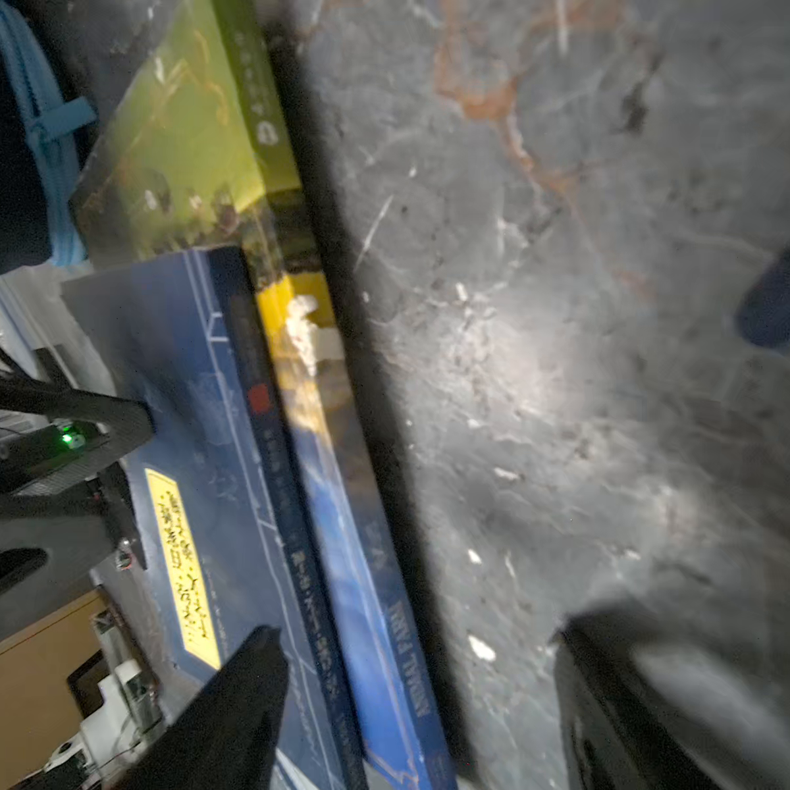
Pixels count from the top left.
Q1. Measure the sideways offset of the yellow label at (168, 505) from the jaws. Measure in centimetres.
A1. 11.5 left

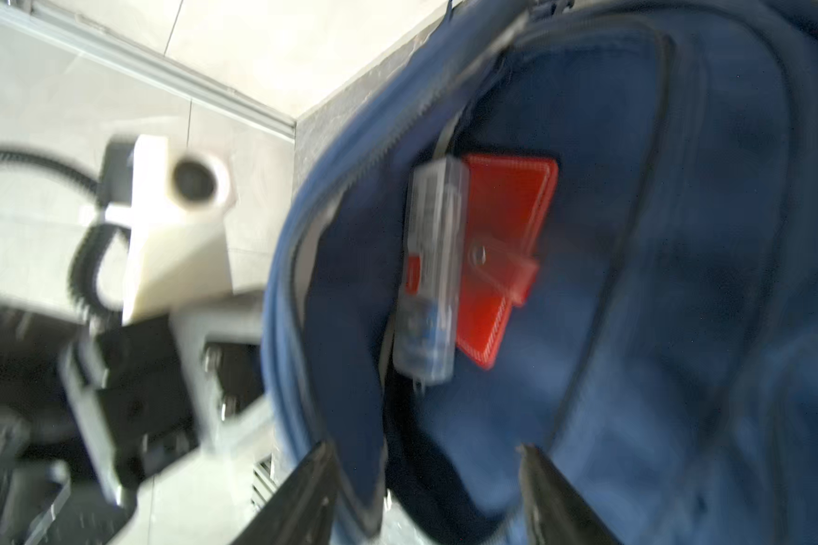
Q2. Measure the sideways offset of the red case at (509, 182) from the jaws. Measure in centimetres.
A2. 3.9 right

